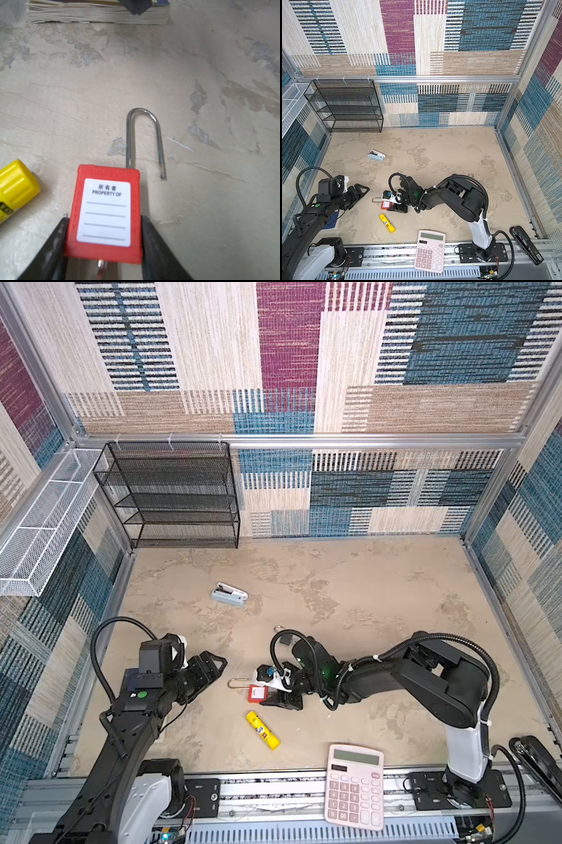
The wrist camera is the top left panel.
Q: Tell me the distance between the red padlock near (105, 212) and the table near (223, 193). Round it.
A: Roughly 9 cm.
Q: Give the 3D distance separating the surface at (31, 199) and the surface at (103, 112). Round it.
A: Estimated: 8 cm.
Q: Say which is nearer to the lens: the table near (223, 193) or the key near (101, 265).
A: The nearer one is the key.
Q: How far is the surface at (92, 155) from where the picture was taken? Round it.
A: Around 12 cm.
